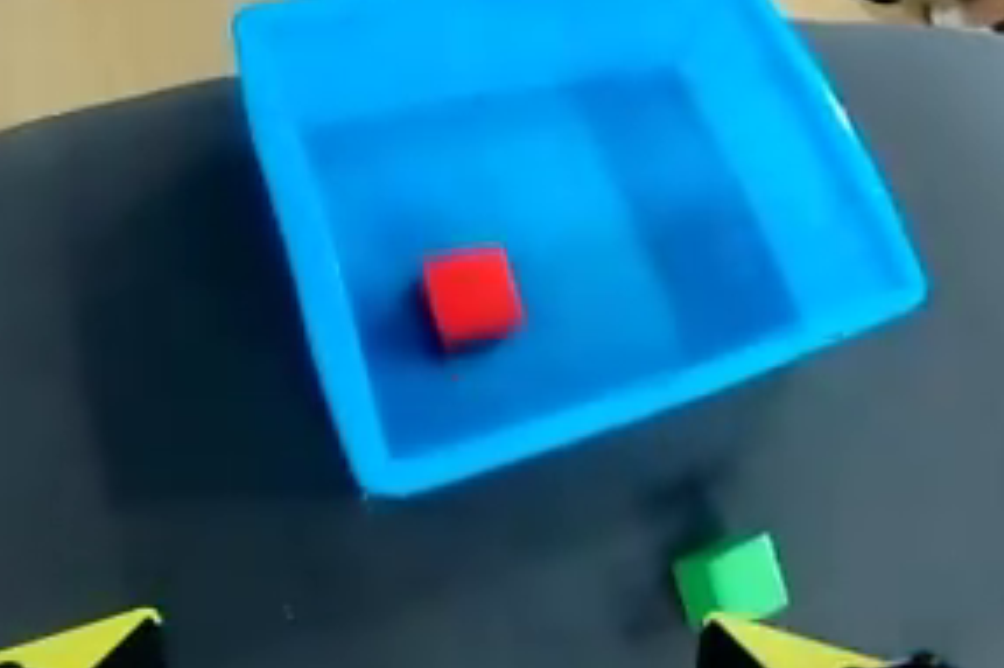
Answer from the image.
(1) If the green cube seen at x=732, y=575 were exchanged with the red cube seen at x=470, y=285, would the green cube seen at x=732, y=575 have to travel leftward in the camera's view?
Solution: yes
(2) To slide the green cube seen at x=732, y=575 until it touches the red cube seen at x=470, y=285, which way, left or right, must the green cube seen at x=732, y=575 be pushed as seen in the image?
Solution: left
